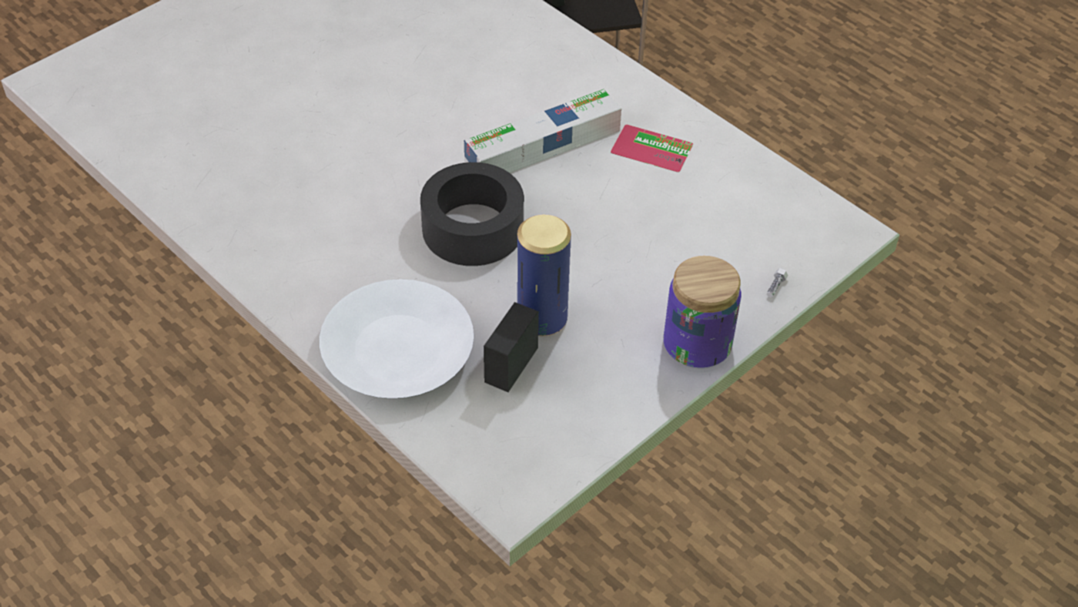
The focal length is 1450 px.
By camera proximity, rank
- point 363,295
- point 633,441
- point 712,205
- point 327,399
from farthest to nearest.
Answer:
point 327,399, point 712,205, point 363,295, point 633,441

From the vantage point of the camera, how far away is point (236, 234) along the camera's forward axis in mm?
1598

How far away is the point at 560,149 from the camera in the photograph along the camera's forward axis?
168.4 cm

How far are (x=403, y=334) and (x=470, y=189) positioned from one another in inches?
8.12

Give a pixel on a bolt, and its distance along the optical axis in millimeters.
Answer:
(777, 281), 1550 millimeters

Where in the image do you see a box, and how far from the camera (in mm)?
[510,347], 1421 mm

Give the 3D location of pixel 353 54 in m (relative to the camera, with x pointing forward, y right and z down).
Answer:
(1.803, -0.231, -0.310)

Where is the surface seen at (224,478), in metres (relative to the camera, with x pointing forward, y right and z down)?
(2.370, -0.515, 0.287)

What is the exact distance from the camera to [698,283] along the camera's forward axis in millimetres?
1423

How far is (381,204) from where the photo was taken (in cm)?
163.1

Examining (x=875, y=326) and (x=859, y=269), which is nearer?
(x=859, y=269)

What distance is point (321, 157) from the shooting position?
168.0 centimetres

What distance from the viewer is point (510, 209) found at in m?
1.562

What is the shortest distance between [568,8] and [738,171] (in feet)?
3.892

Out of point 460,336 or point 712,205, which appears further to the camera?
point 712,205

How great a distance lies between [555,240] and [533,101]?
0.383 m

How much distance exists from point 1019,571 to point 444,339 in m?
1.219

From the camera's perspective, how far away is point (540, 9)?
1867 mm

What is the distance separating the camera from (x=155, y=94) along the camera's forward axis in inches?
68.85
